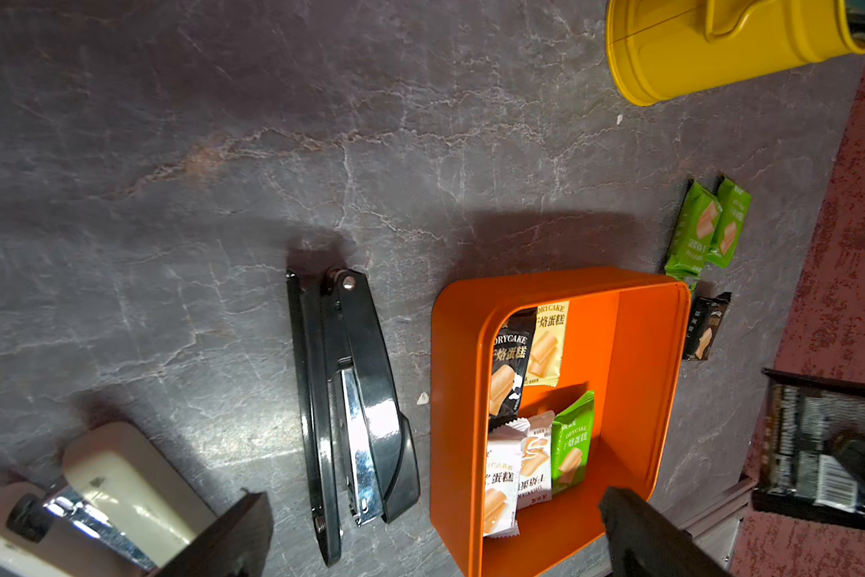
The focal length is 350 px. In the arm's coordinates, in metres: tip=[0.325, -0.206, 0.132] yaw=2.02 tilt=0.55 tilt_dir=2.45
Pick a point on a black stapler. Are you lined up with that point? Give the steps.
Black stapler: pixel (346, 391)
Going straight down, the gripper lands at: (345, 373)
Offset right in the picture ≈ 0.001 m
Offset up in the picture ≈ -0.010 m
Picture right, in the arm's axes = (cos(yaw), sin(yaw)) = (cos(2.02), sin(2.02)) = (-0.434, 0.901)
Picture up, in the arm's axes = (-sin(yaw), cos(yaw)) = (-0.901, -0.434)
Move = offset right × picture right + offset up × picture up = 0.001 × (-0.434, 0.901) + (-0.010) × (-0.901, -0.434) = (0.009, 0.005) m
Goal = tip + move = (0.325, -0.206) + (0.009, 0.005) = (0.334, -0.201) m
Distance to move = √(0.009² + 0.005²) = 0.010 m
Lined up (within 0.02 m)? 0.010 < 0.02, so yes
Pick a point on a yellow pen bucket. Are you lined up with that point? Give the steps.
Yellow pen bucket: pixel (682, 46)
Going straight down, the gripper lands at: (345, 373)
Offset right in the picture ≈ 0.201 m
Offset up in the picture ≈ 0.162 m
Picture right, in the arm's axes = (cos(yaw), sin(yaw)) = (cos(2.02), sin(2.02)) = (-0.434, 0.901)
Picture up, in the arm's axes = (-sin(yaw), cos(yaw)) = (-0.901, -0.434)
Move = offset right × picture right + offset up × picture up = 0.201 × (-0.434, 0.901) + 0.162 × (-0.901, -0.434) = (-0.233, 0.111) m
Goal = tip + move = (0.325, -0.206) + (-0.233, 0.111) = (0.092, -0.095) m
Distance to move = √((-0.233)² + 0.111²) = 0.258 m
Lined up (within 0.02 m)? 0.258 ≥ 0.02, so no
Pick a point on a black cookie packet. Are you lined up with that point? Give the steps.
Black cookie packet: pixel (706, 308)
Going straight down, the gripper lands at: (345, 373)
Offset right in the picture ≈ 0.371 m
Offset up in the picture ≈ -0.016 m (measured in the arm's xy plane; from this camera angle, the point appears above the landing spot)
Picture right, in the arm's axes = (cos(yaw), sin(yaw)) = (cos(2.02), sin(2.02)) = (-0.434, 0.901)
Picture up, in the arm's axes = (-sin(yaw), cos(yaw)) = (-0.901, -0.434)
Move = offset right × picture right + offset up × picture up = 0.371 × (-0.434, 0.901) + (-0.016) × (-0.901, -0.434) = (-0.147, 0.341) m
Goal = tip + move = (0.325, -0.206) + (-0.147, 0.341) = (0.178, 0.135) m
Distance to move = √((-0.147)² + 0.341²) = 0.371 m
Lined up (within 0.02 m)? 0.371 ≥ 0.02, so no
